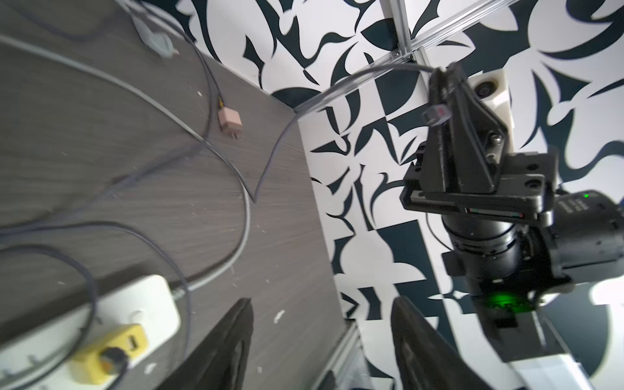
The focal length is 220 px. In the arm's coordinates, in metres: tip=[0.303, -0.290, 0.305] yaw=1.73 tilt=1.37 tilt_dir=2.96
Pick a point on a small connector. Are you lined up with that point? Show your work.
Small connector: at (436, 115)
Going straight down, the gripper lands at: (95, 346)
Offset right in the picture ~ 0.016 m
Offset up in the picture ~ 0.099 m
Picture right, in the arm's axes = (cos(yaw), sin(yaw)) = (cos(1.73), sin(1.73)) = (-0.159, 0.987)
Picture up, in the arm's axes = (-sin(yaw), cos(yaw)) = (-0.987, -0.159)
Move = offset right * picture right + offset up * picture up = 0.016 * (-0.159, 0.987) + 0.099 * (-0.987, -0.159) = (-0.100, 0.000) m
New position = tip + move = (0.303, -0.290) + (-0.100, 0.000) = (0.203, -0.290) m
Length of the move = sqrt((-0.100)**2 + 0.000**2) = 0.100 m
Lined up (within 0.02 m)? 0.100 >= 0.02, so no
